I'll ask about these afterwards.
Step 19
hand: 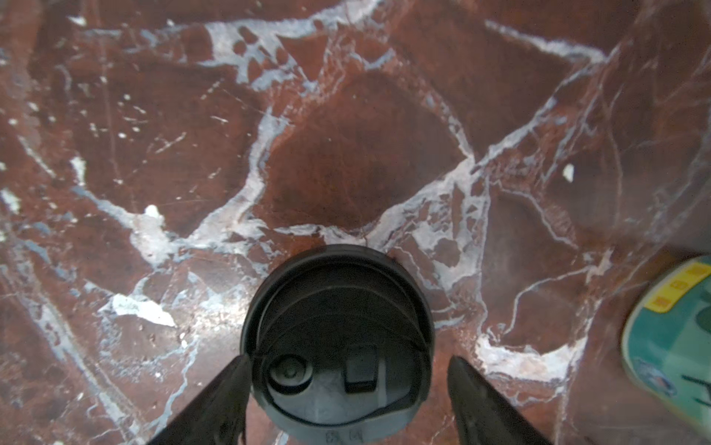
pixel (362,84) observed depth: 10.2cm.
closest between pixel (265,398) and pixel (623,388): Pixel (265,398).
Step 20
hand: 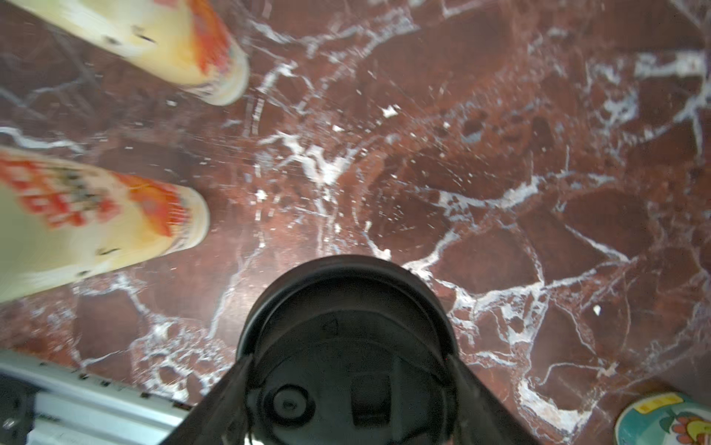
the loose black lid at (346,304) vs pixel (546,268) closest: The loose black lid at (346,304).
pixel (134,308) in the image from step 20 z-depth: 27.1cm.
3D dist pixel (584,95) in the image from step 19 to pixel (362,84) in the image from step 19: 9.9cm.
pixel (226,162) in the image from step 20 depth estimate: 25.1cm.
